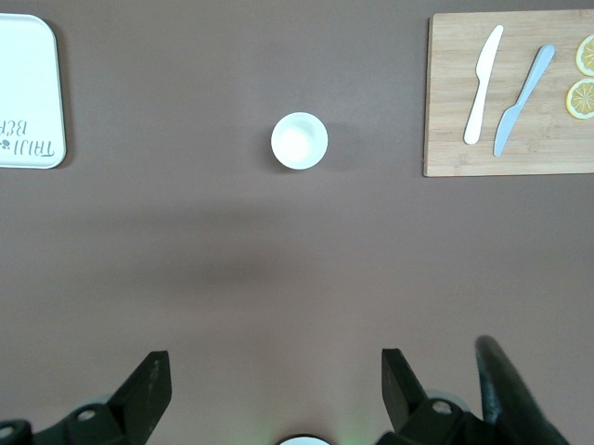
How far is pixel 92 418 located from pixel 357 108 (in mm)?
537

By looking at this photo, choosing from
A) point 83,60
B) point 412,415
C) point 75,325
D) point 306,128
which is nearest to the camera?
point 412,415

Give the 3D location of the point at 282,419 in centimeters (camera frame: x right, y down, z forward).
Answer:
(-3.1, 36.2, 65.9)

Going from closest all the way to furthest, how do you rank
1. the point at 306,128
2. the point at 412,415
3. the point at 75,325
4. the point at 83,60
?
the point at 412,415, the point at 306,128, the point at 83,60, the point at 75,325

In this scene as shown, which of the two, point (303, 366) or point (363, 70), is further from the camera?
point (303, 366)

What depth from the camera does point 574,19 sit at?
0.526 metres

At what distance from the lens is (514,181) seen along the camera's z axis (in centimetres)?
58.2

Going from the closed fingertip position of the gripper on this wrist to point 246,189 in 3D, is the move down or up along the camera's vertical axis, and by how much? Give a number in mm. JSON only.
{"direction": "up", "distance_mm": 115}

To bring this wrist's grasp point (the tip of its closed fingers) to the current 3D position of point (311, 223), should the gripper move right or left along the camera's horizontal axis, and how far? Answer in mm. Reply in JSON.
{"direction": "right", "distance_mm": 31}

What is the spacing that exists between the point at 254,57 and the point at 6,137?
40.9cm

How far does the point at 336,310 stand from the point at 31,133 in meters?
0.568

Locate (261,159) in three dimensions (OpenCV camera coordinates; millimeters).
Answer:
(-60, -102, 572)

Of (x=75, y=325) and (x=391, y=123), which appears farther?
(x=75, y=325)

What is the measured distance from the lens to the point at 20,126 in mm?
554

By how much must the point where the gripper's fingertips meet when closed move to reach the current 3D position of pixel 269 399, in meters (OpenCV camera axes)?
(-0.043, 0.260, 0.487)

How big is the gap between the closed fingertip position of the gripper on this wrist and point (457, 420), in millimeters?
86

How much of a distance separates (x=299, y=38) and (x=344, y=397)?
0.614 m

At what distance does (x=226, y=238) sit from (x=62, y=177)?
28.0cm

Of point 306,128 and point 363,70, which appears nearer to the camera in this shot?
point 306,128

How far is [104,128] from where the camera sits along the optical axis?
0.559m

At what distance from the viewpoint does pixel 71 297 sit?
0.610 metres

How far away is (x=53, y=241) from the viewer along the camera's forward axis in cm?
59.1

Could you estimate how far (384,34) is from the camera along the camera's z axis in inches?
21.24

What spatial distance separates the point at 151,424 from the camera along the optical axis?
0.427 feet

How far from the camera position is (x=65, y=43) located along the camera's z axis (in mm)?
535

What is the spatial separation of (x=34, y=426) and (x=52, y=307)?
241 millimetres

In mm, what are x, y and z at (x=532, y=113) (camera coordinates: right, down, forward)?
(360, -171, 550)
